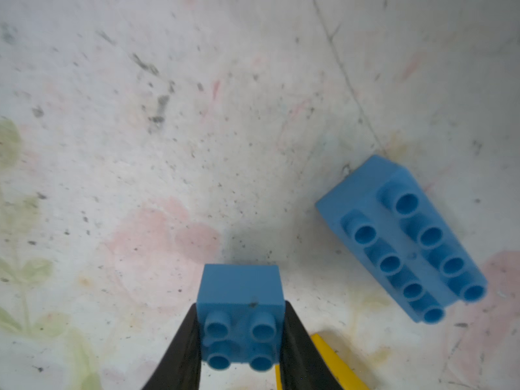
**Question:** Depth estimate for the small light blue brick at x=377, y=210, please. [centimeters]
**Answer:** 8.2 centimeters

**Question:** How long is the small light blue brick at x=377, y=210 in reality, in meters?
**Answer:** 0.070 meters

